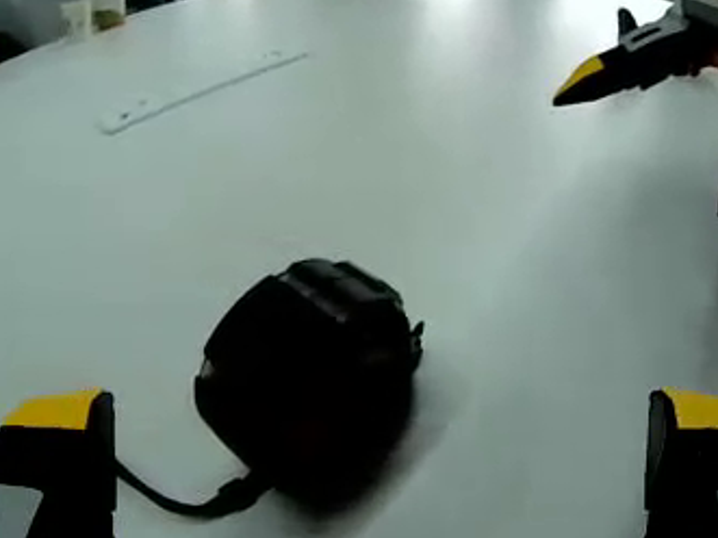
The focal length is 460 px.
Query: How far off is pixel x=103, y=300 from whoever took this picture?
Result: The camera is 0.265 m from pixel x=103, y=300.
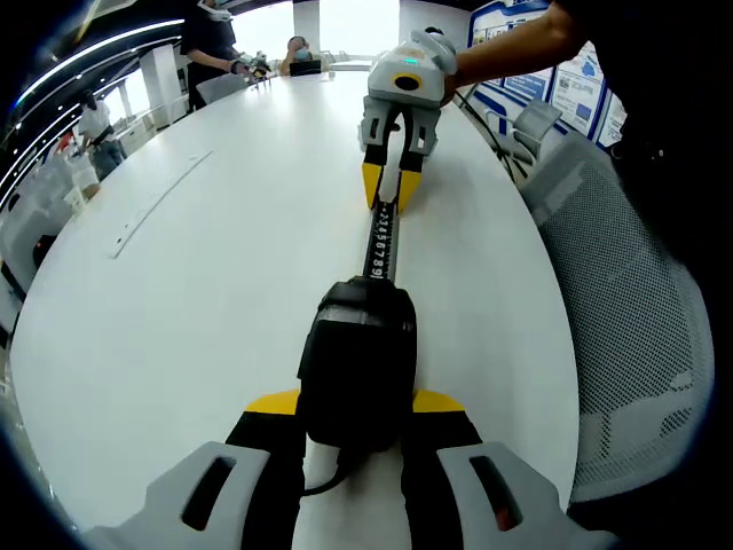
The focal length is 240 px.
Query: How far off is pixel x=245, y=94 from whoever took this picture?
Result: The camera is 0.872 m from pixel x=245, y=94.
